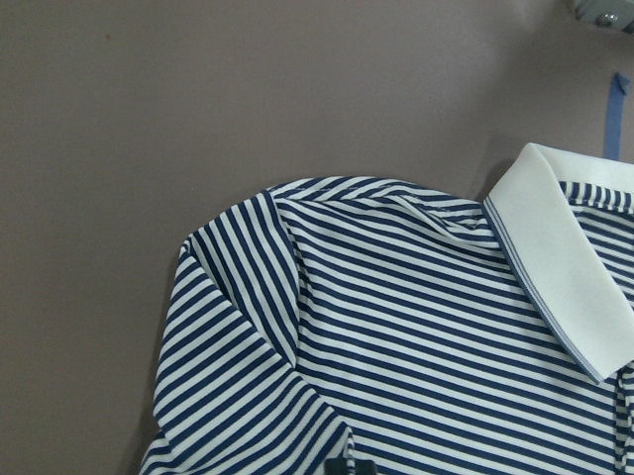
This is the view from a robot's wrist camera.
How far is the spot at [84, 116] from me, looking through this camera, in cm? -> 22 centimeters.
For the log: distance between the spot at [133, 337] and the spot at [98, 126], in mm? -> Straight line: 103 millimeters.
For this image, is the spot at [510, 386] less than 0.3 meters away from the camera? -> yep
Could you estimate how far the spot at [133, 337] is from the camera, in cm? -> Approximately 20 centimeters.
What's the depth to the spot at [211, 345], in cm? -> Its depth is about 20 centimeters.
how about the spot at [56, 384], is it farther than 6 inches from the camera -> yep
